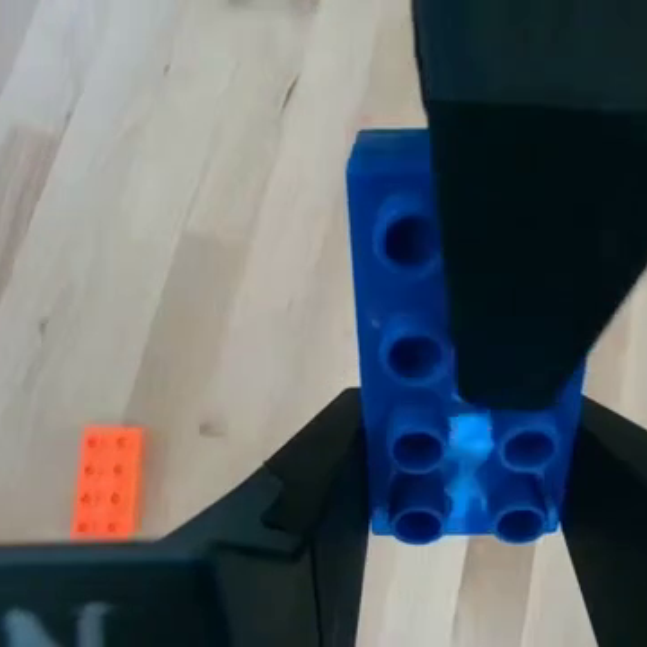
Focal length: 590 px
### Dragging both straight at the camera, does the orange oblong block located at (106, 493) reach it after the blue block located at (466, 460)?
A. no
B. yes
B. yes

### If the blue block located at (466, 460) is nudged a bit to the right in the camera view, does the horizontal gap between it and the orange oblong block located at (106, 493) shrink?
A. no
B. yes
A. no

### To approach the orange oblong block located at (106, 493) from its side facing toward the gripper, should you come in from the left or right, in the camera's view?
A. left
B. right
B. right

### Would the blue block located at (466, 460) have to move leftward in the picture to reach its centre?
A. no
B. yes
B. yes

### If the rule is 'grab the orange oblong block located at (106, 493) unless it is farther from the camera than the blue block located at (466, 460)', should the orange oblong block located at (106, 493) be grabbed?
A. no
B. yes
A. no

